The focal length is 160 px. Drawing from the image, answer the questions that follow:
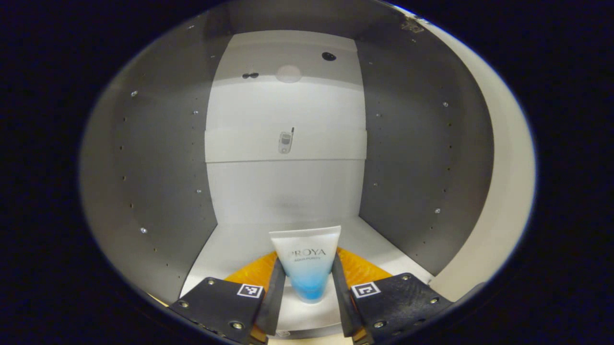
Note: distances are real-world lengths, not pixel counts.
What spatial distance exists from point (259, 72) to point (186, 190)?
1.063 ft

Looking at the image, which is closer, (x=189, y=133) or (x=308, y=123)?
(x=189, y=133)

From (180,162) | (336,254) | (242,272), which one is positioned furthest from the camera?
(180,162)

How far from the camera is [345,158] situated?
13.73 inches

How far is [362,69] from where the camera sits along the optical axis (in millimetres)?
287

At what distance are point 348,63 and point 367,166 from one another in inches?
12.62

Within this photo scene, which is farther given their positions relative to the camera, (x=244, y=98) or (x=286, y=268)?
(x=244, y=98)

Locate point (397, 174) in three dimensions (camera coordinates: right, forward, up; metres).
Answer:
(0.161, 0.241, -0.003)

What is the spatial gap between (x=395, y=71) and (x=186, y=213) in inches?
18.58

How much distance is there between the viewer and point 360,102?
1.068ft

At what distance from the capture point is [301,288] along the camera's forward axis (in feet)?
0.345

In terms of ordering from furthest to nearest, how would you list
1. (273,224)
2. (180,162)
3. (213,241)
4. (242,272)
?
(273,224)
(213,241)
(180,162)
(242,272)

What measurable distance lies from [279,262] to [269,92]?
13.59 inches

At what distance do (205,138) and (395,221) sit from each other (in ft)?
1.445

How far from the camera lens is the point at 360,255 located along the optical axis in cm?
22.3

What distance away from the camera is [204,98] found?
244 millimetres

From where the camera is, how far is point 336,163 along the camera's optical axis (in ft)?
1.141

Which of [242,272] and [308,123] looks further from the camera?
[308,123]

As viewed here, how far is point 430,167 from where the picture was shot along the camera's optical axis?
165 millimetres

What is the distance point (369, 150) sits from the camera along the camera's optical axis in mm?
332

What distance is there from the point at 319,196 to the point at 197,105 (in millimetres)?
362

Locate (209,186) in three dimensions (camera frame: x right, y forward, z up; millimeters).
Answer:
(-227, 305, -36)

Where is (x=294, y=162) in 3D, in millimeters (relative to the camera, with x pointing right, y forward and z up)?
(-27, 330, 27)
